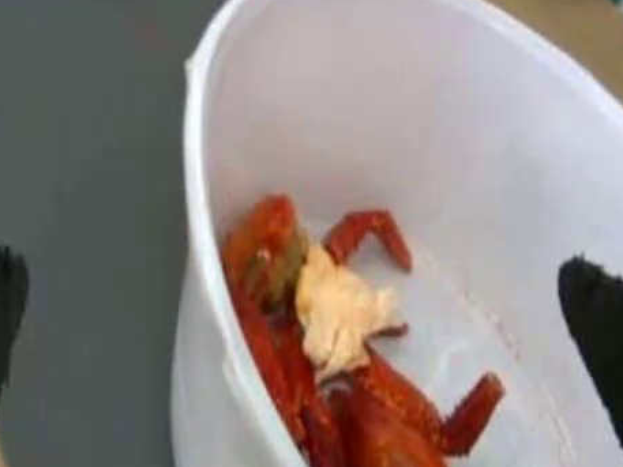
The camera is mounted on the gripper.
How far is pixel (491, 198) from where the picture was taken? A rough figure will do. 310 mm.
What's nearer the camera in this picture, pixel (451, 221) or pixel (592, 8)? Pixel (451, 221) is in front.
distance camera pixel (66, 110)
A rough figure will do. The camera is 319 mm from pixel (66, 110).
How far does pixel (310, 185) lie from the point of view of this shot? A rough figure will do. Its depth is about 304 mm.
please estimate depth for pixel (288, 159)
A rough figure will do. The depth is 290 mm.
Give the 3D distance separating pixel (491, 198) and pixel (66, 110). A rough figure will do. My estimate is 205 mm.
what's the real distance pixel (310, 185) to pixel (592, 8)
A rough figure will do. The distance is about 484 mm.
